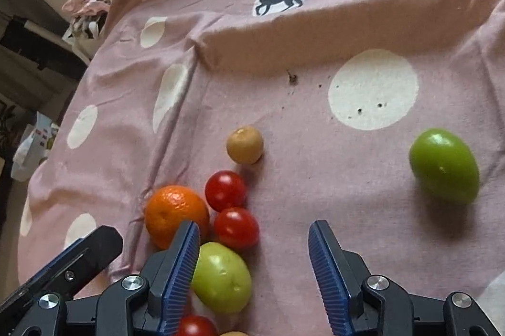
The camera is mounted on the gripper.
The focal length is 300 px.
[request] What's the depth to the large green fruit seen at 221,281? Answer in mm.
[reply] 150 mm or so.
[request] How wide does the tan fruit seen at 245,141 measure? Answer in mm.
[reply] My estimate is 26 mm.
[request] Let me know the depth of the tan fruit seen at 245,141. Answer in mm.
[reply] Depth: 204 mm.
